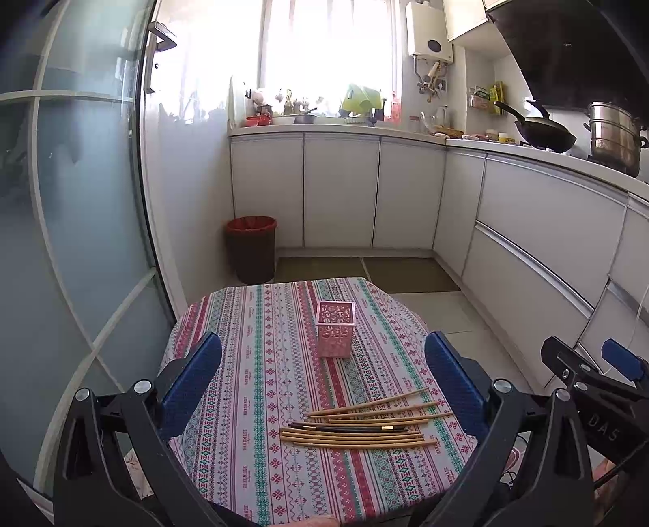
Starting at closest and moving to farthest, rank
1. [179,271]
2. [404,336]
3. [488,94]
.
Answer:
[404,336], [179,271], [488,94]

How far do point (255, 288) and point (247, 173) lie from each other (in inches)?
31.21

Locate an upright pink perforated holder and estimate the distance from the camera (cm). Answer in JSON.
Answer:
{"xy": [336, 329], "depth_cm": 46.9}

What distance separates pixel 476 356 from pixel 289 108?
1890mm

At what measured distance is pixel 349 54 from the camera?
4.663 feet

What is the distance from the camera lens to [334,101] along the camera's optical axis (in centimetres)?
159.0

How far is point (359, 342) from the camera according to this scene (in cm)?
55.3

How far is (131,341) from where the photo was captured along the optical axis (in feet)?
1.174

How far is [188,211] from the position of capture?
0.774m

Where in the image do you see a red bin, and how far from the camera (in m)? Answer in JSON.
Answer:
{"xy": [252, 248], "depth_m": 1.148}

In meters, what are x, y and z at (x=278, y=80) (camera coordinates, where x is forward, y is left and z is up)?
(1.505, 0.352, 1.411)

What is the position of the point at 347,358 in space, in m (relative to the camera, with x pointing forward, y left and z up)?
(0.509, -0.049, -0.200)

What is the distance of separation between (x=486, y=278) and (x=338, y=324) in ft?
2.774

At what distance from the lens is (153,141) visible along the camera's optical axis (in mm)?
385

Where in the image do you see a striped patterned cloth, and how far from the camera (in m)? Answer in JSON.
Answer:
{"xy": [260, 389], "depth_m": 0.426}

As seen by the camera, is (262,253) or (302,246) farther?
(302,246)

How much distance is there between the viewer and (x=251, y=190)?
4.226ft

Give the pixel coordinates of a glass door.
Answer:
[73,227]

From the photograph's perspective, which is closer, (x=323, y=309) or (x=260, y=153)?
(x=323, y=309)

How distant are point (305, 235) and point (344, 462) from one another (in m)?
1.239

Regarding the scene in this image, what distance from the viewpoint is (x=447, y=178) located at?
124.8 centimetres
